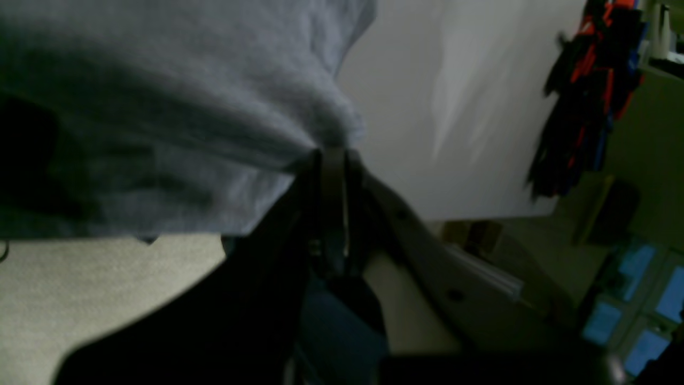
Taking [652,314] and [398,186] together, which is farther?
[652,314]

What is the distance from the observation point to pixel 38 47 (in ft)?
0.37

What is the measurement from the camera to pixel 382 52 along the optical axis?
234mm

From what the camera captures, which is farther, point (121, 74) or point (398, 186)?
point (398, 186)

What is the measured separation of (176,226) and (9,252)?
2.953 feet

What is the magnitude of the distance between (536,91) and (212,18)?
1.511ft

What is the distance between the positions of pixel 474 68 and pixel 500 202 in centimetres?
25.9

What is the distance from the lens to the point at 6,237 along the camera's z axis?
0.13 m

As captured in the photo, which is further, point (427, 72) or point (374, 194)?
point (427, 72)

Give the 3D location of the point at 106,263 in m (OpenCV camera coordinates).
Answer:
(-0.680, 0.202, 0.835)

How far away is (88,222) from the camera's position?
14.6cm

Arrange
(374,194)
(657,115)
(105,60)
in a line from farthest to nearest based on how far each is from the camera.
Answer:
(657,115), (105,60), (374,194)

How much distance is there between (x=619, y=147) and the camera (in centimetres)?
150.6

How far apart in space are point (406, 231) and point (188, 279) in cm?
112.8

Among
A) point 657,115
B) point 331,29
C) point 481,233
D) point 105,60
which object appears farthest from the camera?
point 481,233

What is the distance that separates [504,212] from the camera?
0.52 meters

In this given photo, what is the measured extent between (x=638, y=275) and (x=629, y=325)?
11.15 inches

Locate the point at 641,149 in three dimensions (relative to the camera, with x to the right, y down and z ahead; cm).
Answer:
(151.5, -22.1, 146.4)

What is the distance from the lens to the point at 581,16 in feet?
1.44

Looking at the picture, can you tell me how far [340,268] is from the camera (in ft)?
0.33

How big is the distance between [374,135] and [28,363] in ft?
3.86

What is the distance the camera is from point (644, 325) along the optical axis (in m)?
1.51

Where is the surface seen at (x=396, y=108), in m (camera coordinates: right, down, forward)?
(0.049, -0.077, 0.267)
